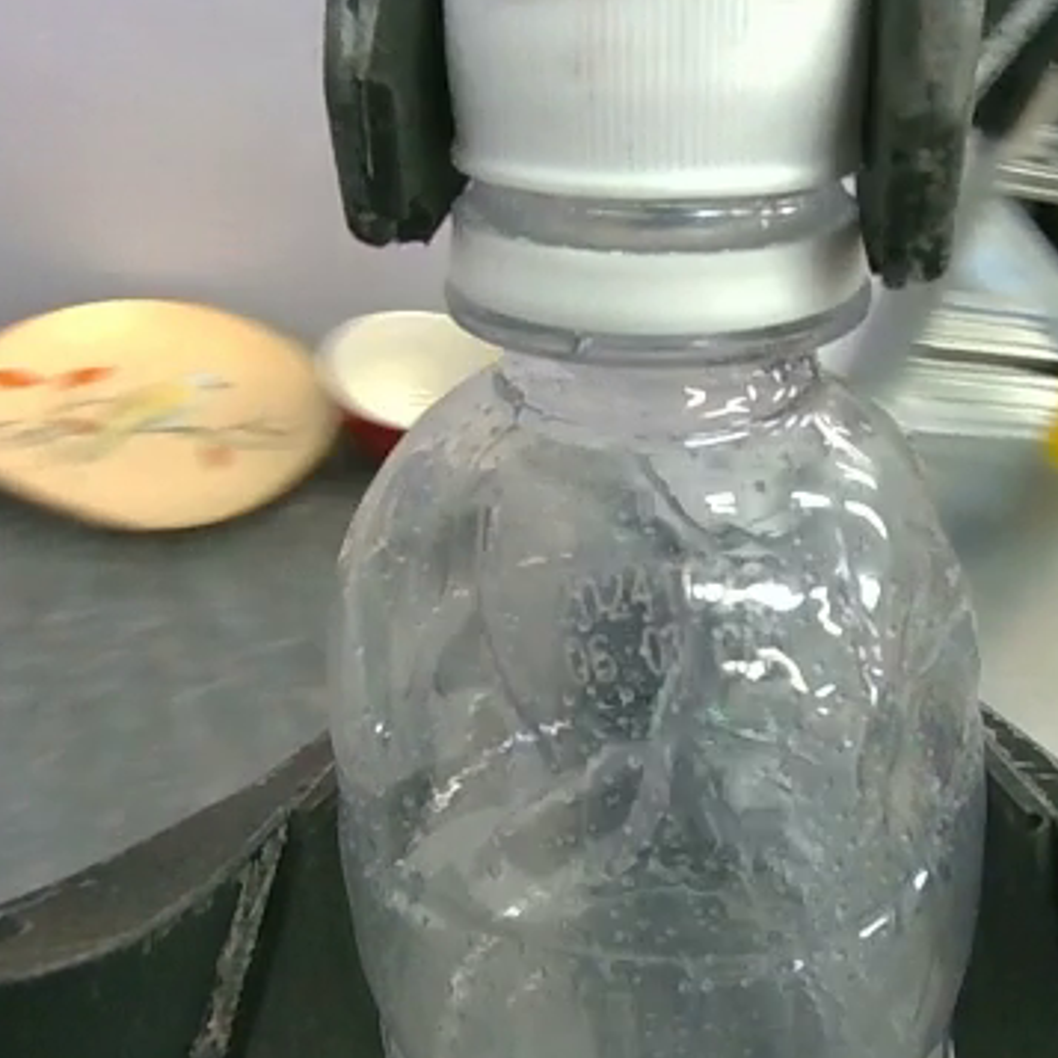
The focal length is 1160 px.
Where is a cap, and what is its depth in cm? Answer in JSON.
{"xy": [632, 54], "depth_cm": 7.4}
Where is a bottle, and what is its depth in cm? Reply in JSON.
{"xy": [659, 653], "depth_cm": 8.7}
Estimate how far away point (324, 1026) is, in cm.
10.0
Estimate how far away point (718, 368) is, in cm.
8.8
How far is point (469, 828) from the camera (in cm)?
8.9
